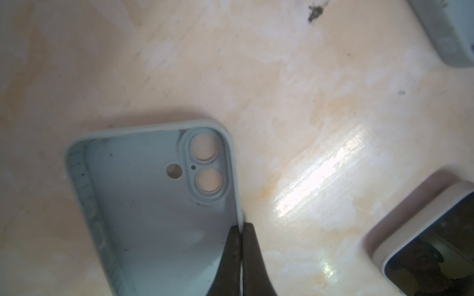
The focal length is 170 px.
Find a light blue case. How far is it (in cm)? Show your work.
Pixel: (158, 224)
Edge pixels: (85, 221), (239, 201)
Span in the image = √((239 - 85)² + (221 - 201)²) = 155 px
Physical span ≈ 8.2 cm
Depth = focal length · physical span / span in the image = 170 · 8.2 / 155 = 9.0 cm
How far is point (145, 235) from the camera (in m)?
0.10
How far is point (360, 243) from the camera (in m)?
0.11
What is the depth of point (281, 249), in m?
0.10
